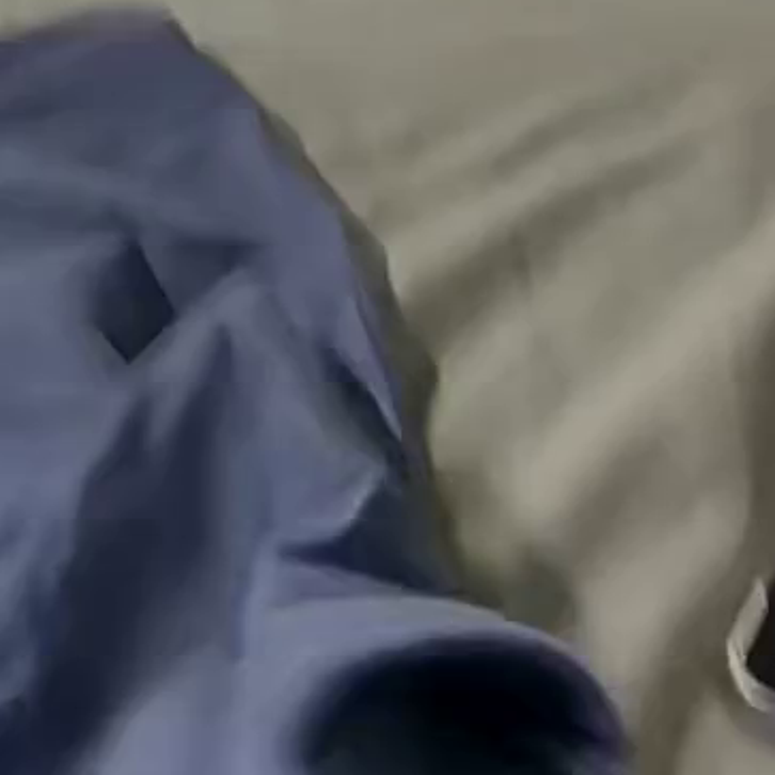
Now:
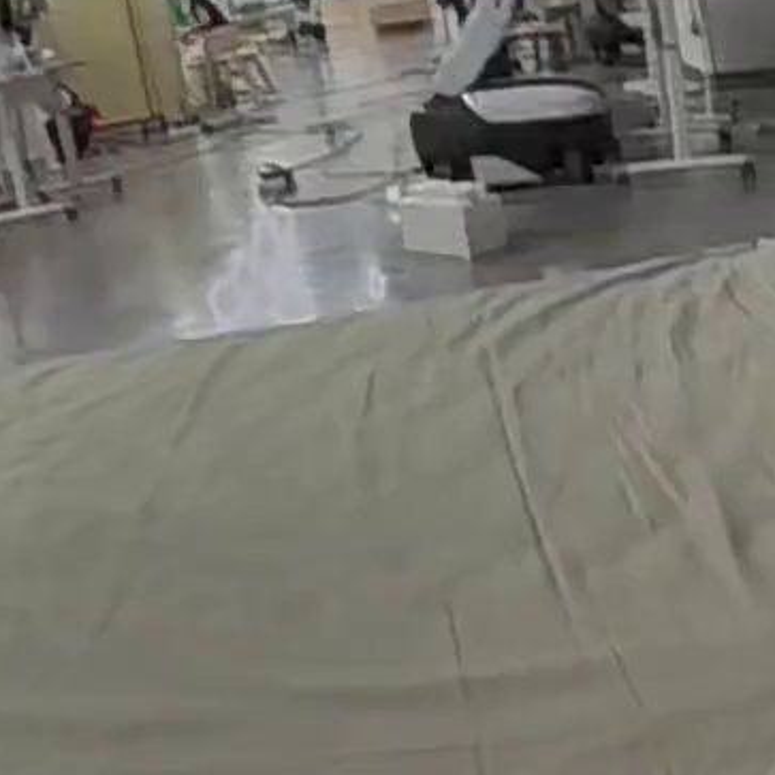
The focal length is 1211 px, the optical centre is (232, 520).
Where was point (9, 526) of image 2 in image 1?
out of view
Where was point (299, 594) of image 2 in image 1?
out of view
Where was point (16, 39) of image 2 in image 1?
out of view
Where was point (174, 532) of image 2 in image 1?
out of view
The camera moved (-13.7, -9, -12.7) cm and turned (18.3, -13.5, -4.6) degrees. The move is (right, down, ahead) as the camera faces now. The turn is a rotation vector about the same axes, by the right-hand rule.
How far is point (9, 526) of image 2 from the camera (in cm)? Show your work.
Same point in image 1: out of view, so can't triangulate
Depth ≈ 87.0 cm
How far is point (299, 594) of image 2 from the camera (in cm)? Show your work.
Same point in image 1: out of view, so can't triangulate
Depth ≈ 68.7 cm
